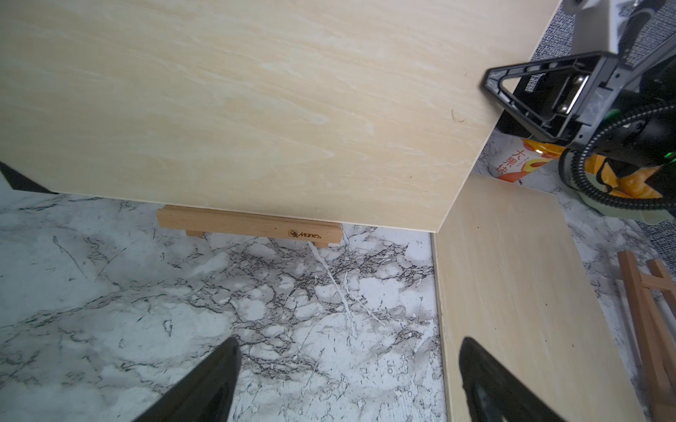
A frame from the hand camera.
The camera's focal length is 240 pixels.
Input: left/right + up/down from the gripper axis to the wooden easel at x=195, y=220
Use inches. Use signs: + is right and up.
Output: (-6.2, -1.1)
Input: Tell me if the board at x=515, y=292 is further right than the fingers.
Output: yes
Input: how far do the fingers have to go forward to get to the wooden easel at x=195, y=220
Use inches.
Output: 6.2
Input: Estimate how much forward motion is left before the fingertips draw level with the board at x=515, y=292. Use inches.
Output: 8.2
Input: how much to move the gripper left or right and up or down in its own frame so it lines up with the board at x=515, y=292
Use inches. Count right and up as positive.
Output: (10.2, -6.8)
